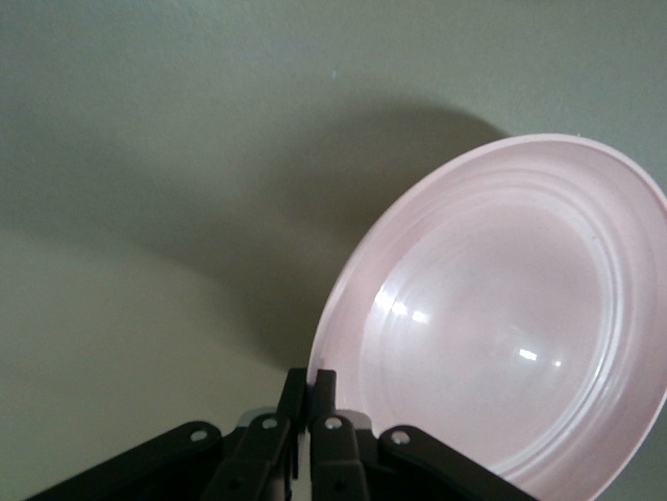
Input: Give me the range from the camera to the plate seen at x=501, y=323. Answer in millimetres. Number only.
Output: 197
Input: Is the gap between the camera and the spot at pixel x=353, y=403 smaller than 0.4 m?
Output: yes
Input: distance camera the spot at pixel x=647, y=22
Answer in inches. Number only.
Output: 7.9
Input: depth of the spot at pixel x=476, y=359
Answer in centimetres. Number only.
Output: 20.0
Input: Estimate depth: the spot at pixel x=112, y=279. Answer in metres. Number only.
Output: 0.246
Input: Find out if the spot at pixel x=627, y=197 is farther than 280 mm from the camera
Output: no
